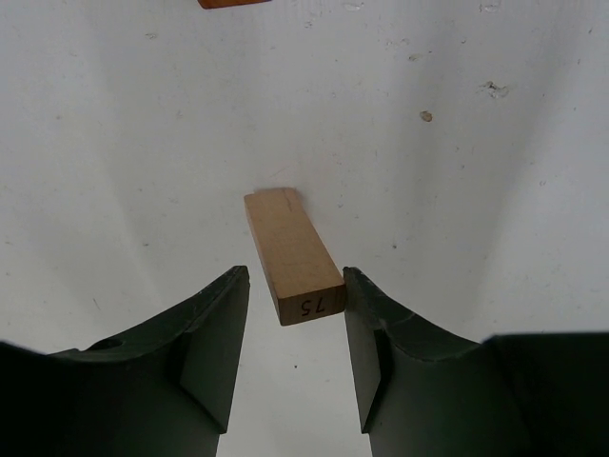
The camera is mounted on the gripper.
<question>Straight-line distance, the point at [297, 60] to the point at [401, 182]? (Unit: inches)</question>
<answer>I'd say 2.8 inches.</answer>
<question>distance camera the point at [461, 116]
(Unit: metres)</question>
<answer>The depth is 0.155 metres.</answer>
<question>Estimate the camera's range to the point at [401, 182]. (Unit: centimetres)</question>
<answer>I'd say 17.7 centimetres.</answer>
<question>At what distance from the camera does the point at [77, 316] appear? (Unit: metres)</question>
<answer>I'd estimate 0.281 metres.</answer>
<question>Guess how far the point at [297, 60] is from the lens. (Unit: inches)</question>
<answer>Depth: 6.0 inches.</answer>
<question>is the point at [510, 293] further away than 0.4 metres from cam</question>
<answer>No.</answer>
